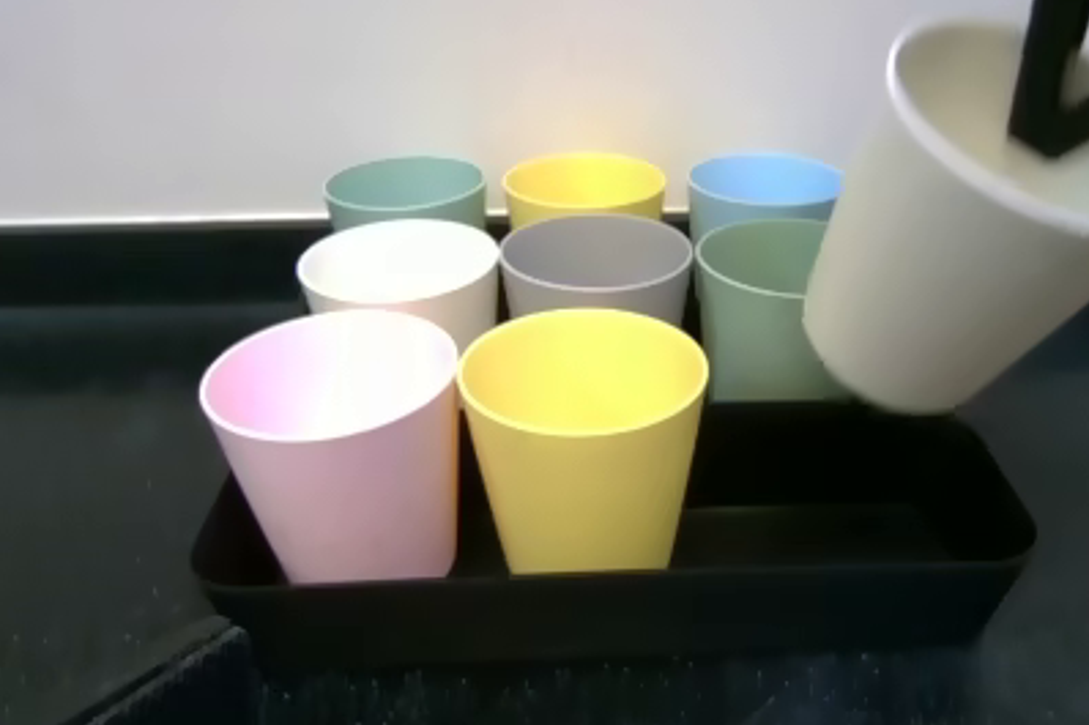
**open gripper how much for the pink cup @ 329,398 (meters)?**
The pink cup @ 329,398: about 0.063m.

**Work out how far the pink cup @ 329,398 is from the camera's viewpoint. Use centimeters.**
Somewhere near 28.9cm.

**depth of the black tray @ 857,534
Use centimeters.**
That's 33.1cm.

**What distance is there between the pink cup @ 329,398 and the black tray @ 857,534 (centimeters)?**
The distance is about 19.4cm.

